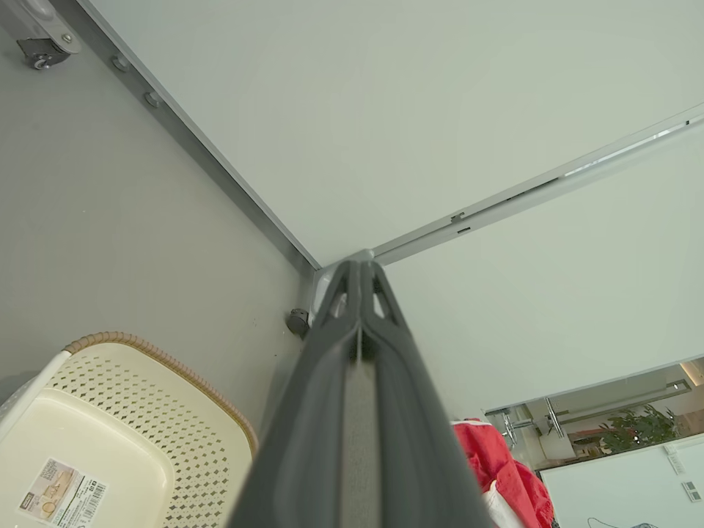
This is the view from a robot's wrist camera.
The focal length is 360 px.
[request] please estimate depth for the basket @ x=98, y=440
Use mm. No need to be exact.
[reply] 456 millimeters.
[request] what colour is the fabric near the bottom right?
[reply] It's red with some white.
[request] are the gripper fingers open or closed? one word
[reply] Closed
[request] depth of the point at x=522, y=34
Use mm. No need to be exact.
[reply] 642 millimeters.
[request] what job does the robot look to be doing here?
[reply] It may be a laundry task, putting the fabric in the basket, but nothing is being held yet.
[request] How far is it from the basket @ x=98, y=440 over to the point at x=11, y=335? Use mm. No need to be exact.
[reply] 170 millimeters.
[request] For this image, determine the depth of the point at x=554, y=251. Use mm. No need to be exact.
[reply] 971 millimeters.
